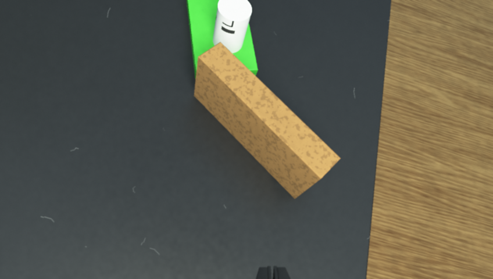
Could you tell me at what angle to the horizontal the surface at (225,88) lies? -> 89°
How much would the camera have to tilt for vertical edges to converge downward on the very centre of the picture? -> 26°
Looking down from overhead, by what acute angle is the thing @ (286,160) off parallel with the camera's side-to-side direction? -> 45°
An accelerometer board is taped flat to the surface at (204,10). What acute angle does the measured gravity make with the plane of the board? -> 90°
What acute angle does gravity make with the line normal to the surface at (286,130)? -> 0°
